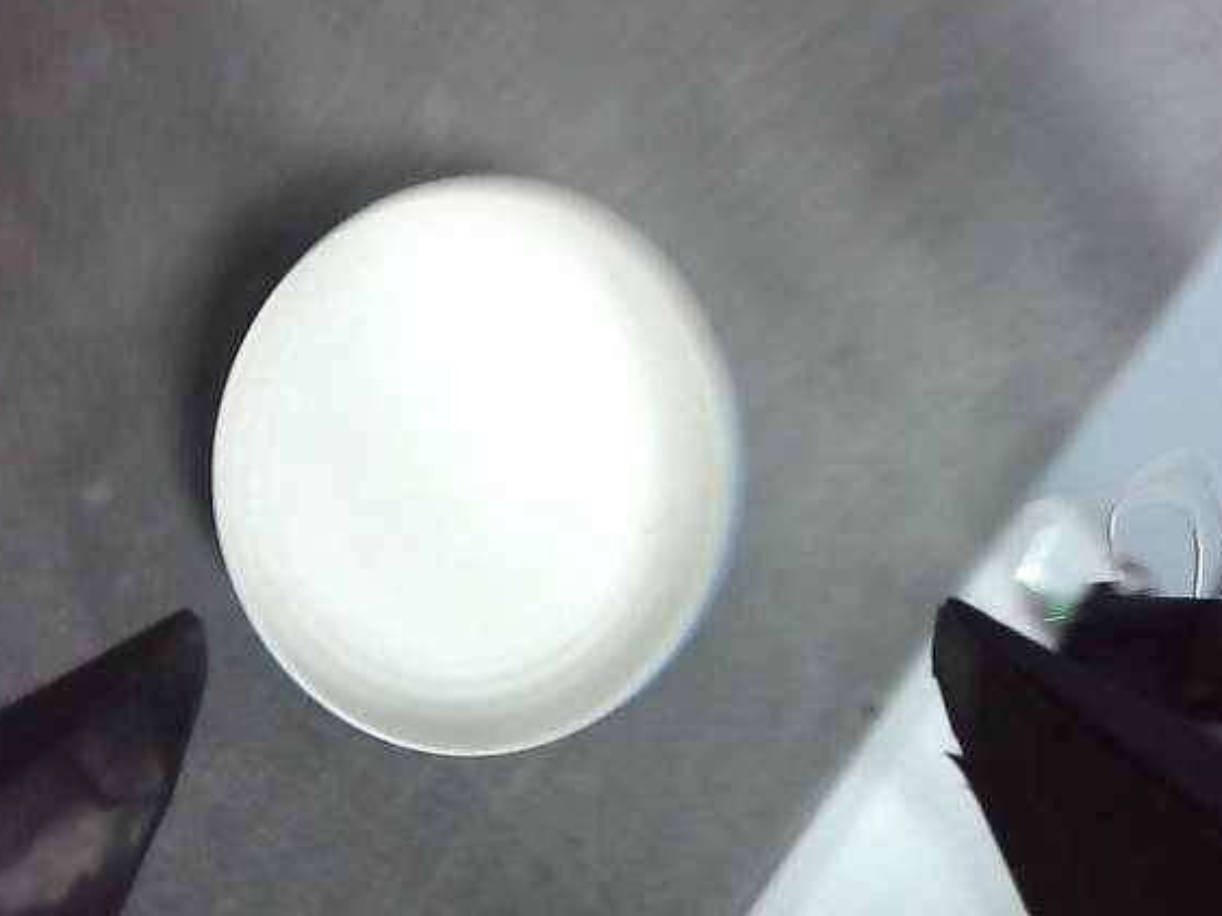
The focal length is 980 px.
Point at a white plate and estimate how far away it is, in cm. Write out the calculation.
Pixel: (478, 461)
Opposite edges: (282, 663), (673, 271)
Size in pixels = √((673 - 282)² + (663 - 271)²) = 554 px
True size ≈ 20.5 cm
Depth = focal length × true size / size in pixels = 980 × 20.5 / 554 = 36.3 cm
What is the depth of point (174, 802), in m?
0.332
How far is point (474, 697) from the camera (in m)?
0.361
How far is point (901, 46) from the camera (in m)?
0.481
